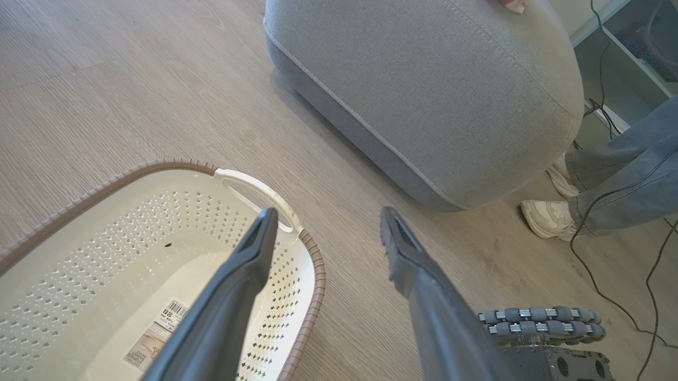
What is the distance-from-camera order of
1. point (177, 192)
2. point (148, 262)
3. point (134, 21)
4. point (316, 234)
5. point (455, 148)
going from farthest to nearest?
1. point (134, 21)
2. point (316, 234)
3. point (455, 148)
4. point (148, 262)
5. point (177, 192)

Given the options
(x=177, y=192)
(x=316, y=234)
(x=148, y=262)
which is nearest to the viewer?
(x=177, y=192)

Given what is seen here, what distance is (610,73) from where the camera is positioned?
1.22 meters

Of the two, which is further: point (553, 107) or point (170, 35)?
point (170, 35)

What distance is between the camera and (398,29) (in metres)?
0.38

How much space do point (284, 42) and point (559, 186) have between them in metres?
1.12

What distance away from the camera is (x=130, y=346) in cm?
29.2

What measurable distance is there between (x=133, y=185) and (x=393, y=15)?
0.40 meters

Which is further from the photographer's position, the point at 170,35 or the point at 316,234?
the point at 170,35

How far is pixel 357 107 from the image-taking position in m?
0.48

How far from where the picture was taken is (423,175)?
48.8 centimetres

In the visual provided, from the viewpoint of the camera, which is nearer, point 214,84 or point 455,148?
point 455,148

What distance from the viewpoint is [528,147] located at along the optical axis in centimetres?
38.1

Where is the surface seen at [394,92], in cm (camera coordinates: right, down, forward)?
(9.7, -15.1, 43.2)

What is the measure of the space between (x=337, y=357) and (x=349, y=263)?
0.485 ft

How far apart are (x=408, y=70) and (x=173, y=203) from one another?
380 mm

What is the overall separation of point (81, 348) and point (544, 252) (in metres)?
1.03

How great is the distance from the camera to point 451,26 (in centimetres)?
35.8

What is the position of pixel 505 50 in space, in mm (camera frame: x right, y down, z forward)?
(235, -184, 350)

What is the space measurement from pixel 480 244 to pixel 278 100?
60.9 centimetres

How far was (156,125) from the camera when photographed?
447 mm

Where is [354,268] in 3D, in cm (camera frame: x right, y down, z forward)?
(3.4, 15.8, 47.3)

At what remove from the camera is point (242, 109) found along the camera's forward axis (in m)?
0.54
